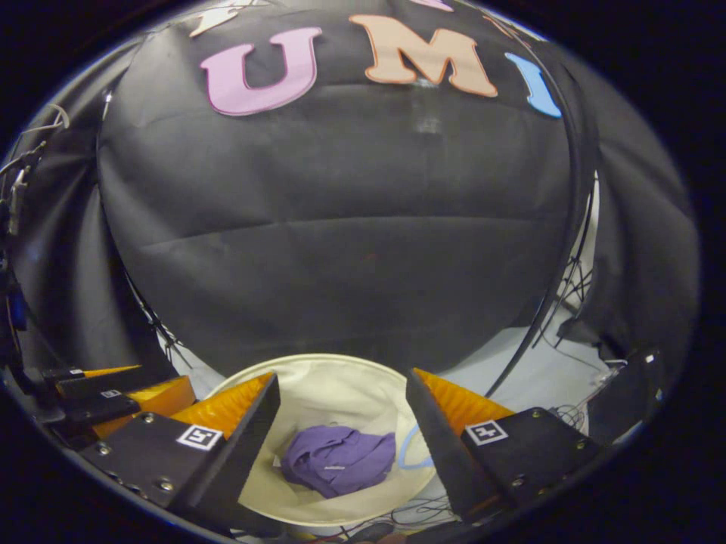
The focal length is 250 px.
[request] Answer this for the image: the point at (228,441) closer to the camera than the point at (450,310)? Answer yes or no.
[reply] yes
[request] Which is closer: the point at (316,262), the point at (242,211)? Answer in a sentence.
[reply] Of the point at (242,211) and the point at (316,262), the one nearer the lens is the point at (242,211).
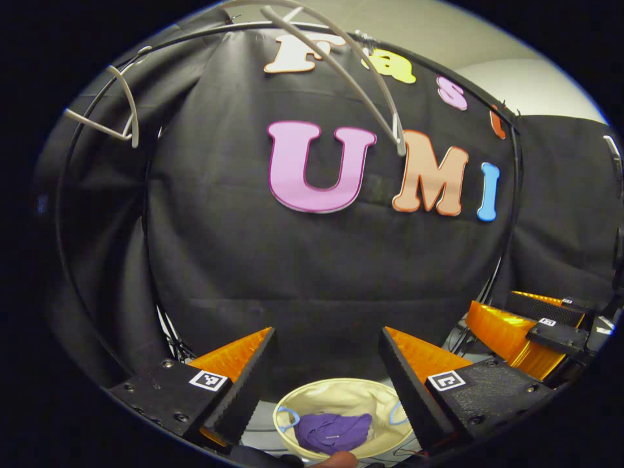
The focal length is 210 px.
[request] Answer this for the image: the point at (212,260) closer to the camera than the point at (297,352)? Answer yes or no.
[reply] yes
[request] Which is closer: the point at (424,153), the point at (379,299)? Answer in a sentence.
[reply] Of the point at (379,299) and the point at (424,153), the one nearer the lens is the point at (424,153).
